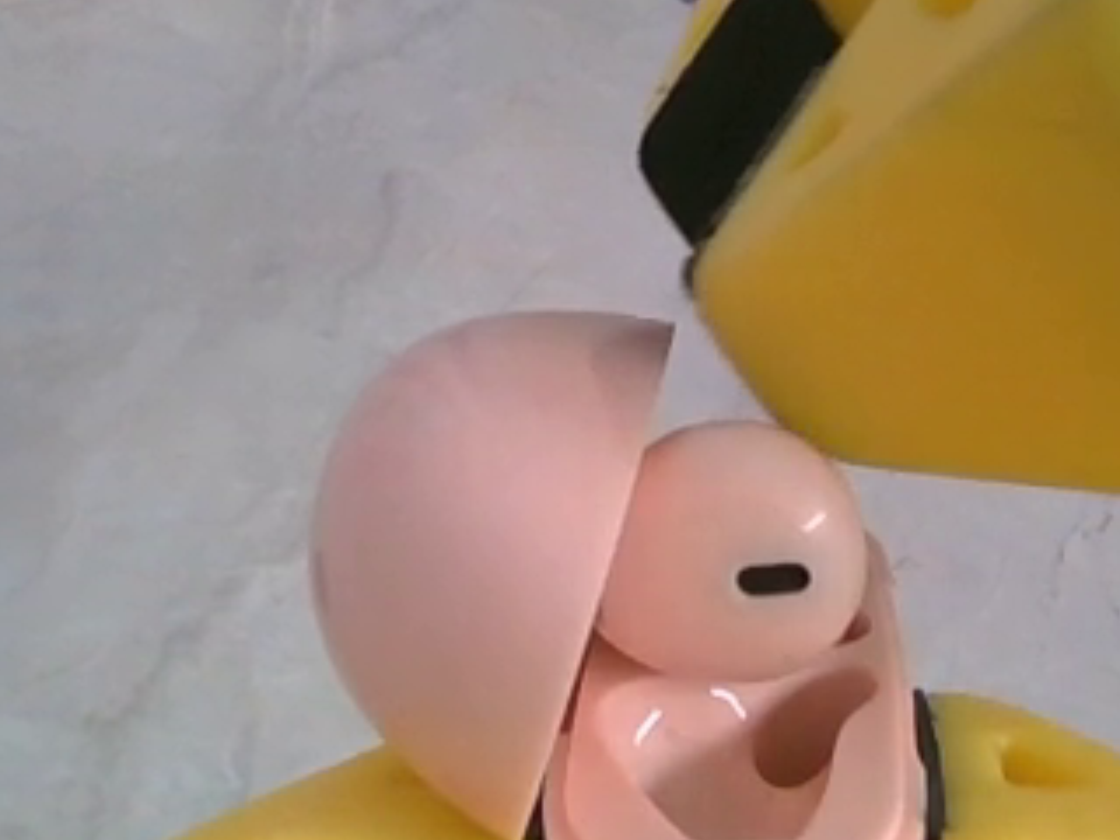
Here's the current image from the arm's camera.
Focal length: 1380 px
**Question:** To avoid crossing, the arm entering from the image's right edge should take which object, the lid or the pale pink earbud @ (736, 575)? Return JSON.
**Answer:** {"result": "the pale pink earbud"}

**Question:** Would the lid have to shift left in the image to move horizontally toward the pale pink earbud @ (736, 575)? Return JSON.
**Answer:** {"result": "no"}

